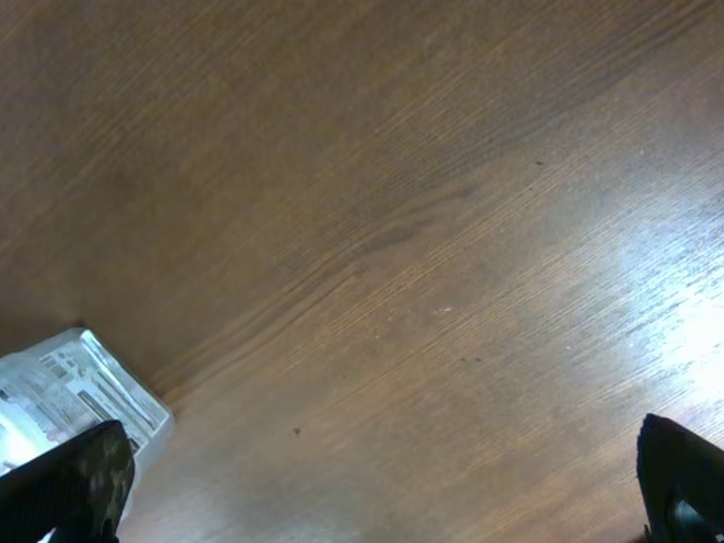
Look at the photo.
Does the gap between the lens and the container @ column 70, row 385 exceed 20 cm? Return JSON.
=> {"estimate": true}
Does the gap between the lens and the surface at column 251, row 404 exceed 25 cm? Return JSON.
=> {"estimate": true}
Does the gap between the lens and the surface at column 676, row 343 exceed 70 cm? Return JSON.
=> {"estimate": false}
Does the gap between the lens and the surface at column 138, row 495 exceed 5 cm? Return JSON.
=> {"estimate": true}
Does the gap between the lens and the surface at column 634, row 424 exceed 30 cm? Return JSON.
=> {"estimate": true}
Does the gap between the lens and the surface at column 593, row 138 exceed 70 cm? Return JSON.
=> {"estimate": false}
